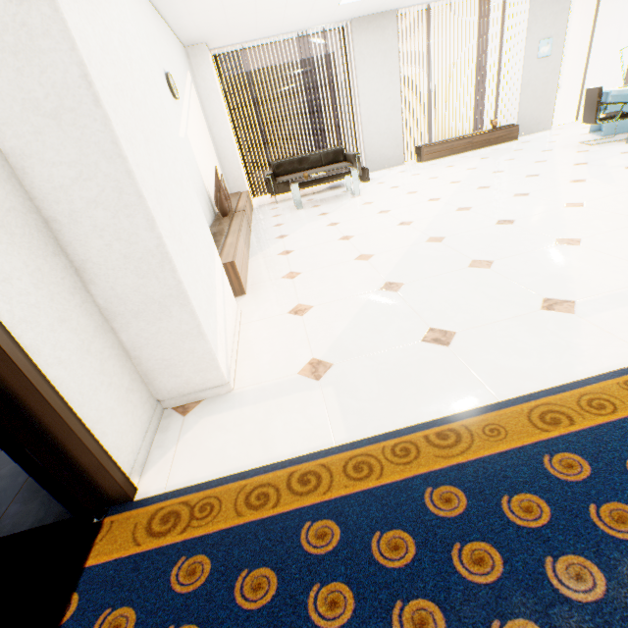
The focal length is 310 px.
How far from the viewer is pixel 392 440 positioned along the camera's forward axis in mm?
1316

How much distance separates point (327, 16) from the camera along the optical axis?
6043mm

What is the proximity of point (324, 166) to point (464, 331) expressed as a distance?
628cm

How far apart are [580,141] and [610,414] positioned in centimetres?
726

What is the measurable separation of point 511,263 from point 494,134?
7.03 m

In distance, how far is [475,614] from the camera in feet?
2.71

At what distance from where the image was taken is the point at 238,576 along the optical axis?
101 centimetres

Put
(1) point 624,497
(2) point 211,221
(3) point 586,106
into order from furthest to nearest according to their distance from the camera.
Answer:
(3) point 586,106 > (2) point 211,221 > (1) point 624,497

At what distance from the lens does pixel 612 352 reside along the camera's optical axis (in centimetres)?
149

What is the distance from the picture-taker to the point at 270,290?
9.53 feet

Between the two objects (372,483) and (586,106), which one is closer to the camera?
(372,483)

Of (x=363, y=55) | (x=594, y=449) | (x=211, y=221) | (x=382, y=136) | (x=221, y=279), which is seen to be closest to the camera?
(x=594, y=449)

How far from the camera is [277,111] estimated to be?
54844 millimetres

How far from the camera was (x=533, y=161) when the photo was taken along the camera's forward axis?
5.38 metres

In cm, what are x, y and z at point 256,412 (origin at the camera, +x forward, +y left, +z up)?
(162, 30, -51)

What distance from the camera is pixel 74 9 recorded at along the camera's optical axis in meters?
1.08

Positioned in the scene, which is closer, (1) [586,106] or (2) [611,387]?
(2) [611,387]

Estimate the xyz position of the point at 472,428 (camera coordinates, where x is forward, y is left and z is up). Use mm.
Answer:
(1290, -651, -470)

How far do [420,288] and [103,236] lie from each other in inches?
78.9

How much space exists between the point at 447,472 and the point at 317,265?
2.37 metres

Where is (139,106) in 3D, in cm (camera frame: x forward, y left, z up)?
(149, 83, 98)

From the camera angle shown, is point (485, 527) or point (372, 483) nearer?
point (485, 527)

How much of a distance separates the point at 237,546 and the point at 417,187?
18.5 feet
